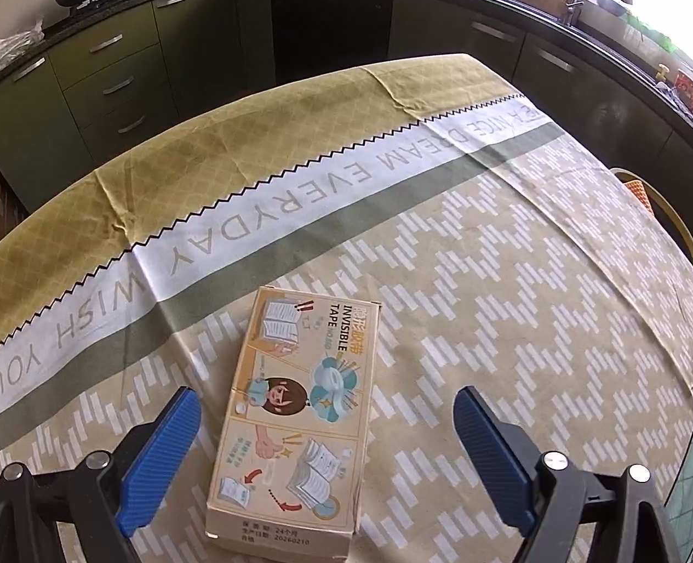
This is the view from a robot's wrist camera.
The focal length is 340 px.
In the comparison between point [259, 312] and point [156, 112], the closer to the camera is point [259, 312].
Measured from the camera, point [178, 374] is 14.0 cm away.
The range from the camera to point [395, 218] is 20.1 cm.
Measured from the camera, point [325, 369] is 13.4 cm away.
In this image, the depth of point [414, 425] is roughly 13.6 cm.
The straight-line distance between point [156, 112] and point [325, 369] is 166.0 cm.
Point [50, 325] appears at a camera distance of 14.4 cm.
